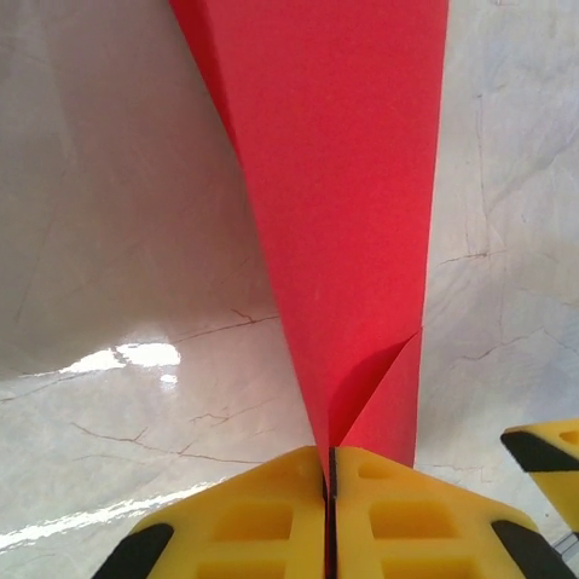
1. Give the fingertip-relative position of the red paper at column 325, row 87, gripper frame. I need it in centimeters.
0.1 centimetres left; 6.7 centimetres up; 4.4 centimetres forward
